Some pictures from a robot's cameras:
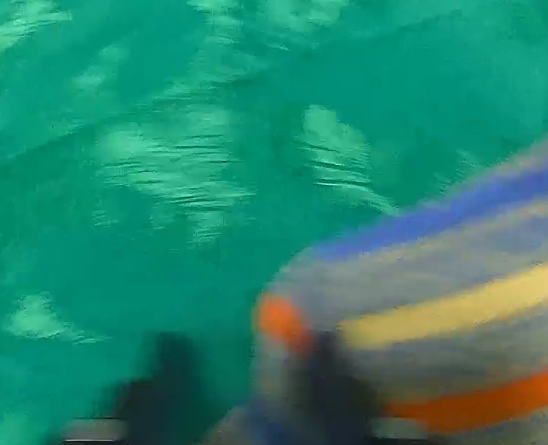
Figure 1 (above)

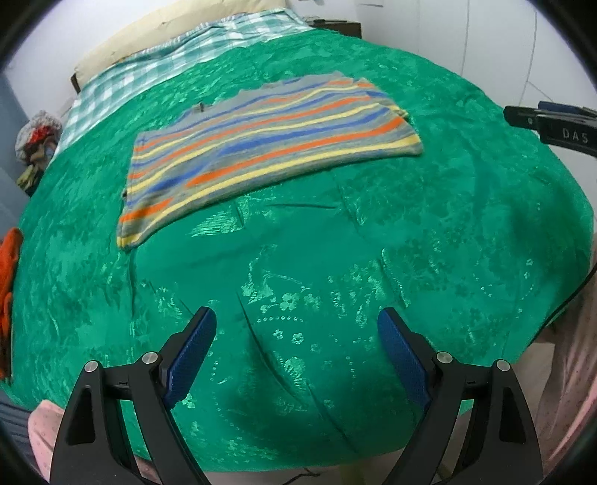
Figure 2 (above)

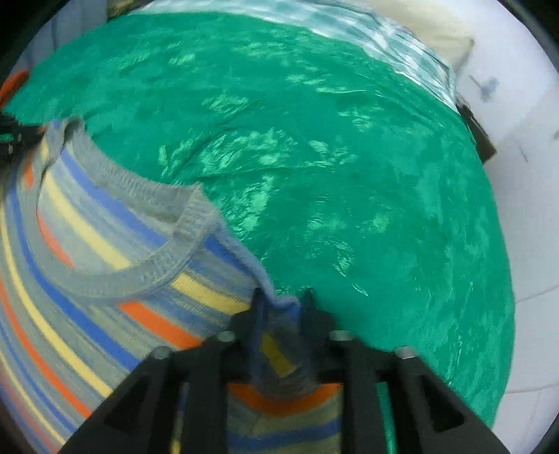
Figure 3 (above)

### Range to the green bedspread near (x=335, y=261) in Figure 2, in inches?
approx. 6.7 inches

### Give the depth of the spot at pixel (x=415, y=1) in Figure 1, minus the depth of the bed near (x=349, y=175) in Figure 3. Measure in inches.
1.7 inches

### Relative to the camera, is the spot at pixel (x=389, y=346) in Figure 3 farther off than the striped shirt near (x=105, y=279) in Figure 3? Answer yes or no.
yes

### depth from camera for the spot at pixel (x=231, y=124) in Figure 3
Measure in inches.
approx. 5.6 inches

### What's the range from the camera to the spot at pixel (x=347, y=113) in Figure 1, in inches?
approx. 6.4 inches

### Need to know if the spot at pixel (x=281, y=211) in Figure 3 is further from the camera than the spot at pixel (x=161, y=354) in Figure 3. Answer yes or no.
yes

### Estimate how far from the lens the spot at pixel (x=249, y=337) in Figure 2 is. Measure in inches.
approx. 5.9 inches

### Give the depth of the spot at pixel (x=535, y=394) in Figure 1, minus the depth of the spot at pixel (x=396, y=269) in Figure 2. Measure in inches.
-2.6 inches

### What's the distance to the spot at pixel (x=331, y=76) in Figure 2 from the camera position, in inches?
approx. 12.8 inches

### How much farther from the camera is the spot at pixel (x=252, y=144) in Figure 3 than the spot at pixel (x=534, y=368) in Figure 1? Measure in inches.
1.7 inches

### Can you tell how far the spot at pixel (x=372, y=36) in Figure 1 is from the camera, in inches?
approx. 7.2 inches

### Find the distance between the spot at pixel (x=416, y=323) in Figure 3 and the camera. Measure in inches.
approx. 4.6 inches

